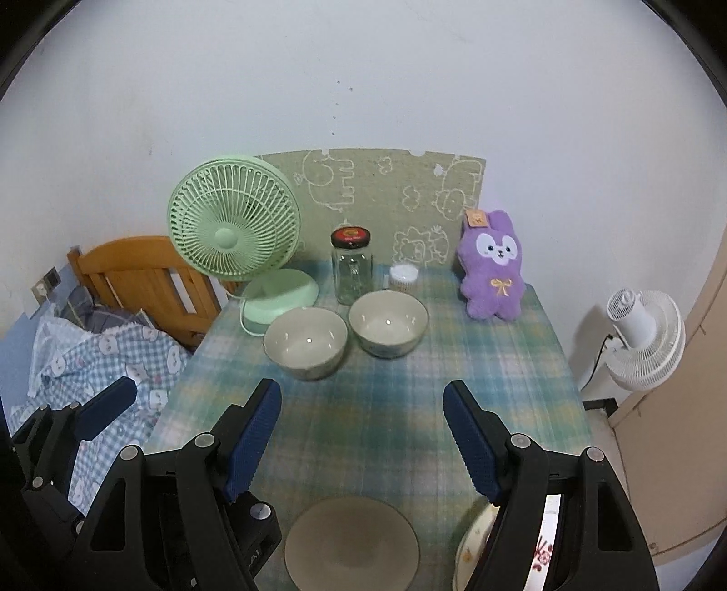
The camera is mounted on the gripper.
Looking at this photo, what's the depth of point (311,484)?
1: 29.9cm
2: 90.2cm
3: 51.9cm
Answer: 1
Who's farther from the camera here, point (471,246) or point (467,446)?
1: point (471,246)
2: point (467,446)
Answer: 1
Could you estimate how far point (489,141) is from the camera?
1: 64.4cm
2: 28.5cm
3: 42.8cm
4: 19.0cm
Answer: 3
